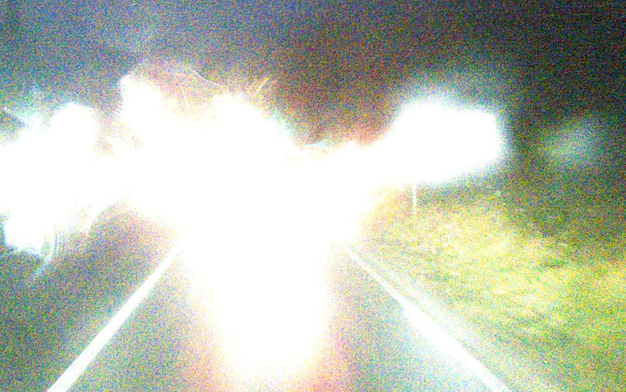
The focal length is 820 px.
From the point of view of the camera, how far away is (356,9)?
17224mm

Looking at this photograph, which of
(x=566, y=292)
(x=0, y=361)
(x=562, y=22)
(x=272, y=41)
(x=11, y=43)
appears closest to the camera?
(x=0, y=361)

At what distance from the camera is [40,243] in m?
17.1

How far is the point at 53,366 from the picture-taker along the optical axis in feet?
20.8

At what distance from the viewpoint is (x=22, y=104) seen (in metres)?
33.1

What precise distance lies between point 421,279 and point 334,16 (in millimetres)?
8355

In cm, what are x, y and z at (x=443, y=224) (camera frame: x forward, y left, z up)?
(1468, -230, -48)

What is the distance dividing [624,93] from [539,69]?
2.24 m

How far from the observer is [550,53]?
17.2 meters

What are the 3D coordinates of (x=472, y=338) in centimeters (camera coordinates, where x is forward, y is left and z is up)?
(746, -142, -121)

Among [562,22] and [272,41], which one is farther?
[562,22]

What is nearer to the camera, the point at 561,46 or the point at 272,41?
the point at 272,41

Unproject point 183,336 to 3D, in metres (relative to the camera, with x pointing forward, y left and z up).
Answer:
(7.47, 1.17, -1.21)

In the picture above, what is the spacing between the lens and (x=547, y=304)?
852 cm

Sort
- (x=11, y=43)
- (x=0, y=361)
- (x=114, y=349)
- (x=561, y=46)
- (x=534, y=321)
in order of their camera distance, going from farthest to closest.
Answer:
(x=11, y=43) > (x=561, y=46) > (x=534, y=321) > (x=114, y=349) > (x=0, y=361)

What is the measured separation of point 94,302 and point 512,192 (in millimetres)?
8188

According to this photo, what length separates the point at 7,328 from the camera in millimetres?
7720

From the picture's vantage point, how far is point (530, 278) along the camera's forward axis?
9555mm

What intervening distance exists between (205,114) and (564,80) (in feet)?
24.9

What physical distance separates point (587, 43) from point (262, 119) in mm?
7408

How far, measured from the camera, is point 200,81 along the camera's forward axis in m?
13.8

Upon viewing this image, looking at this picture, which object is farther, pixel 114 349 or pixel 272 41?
pixel 272 41

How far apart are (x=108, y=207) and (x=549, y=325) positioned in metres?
23.3
